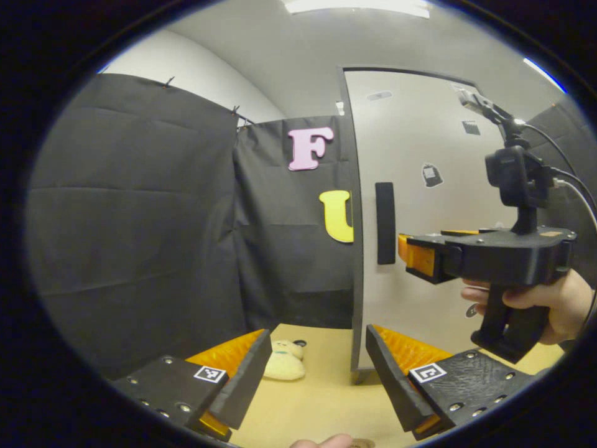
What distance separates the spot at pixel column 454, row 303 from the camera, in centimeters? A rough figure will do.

roughly 28 cm

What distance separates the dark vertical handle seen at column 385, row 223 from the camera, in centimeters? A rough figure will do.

roughly 31 cm

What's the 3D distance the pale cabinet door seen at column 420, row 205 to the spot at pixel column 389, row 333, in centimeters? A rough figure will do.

roughly 27 cm

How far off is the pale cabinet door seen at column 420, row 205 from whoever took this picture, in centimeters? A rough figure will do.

roughly 30 cm

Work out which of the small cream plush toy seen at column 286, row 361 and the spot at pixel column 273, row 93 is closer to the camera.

the small cream plush toy seen at column 286, row 361

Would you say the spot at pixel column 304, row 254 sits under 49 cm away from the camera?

no

